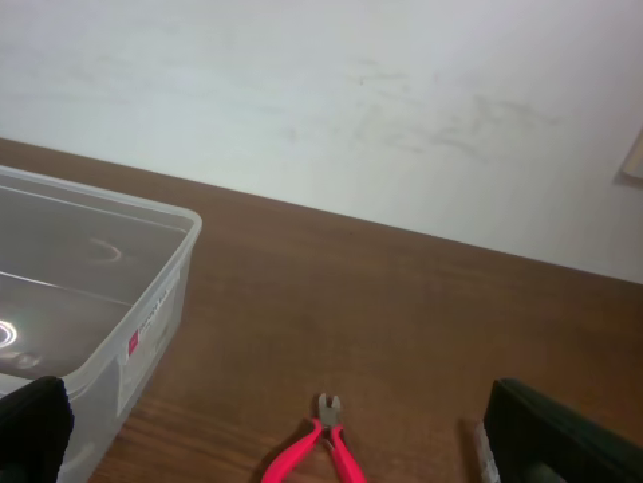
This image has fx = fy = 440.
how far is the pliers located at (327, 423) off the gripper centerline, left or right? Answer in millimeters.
34mm right

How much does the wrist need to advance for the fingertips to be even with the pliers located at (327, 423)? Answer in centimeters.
14.9cm

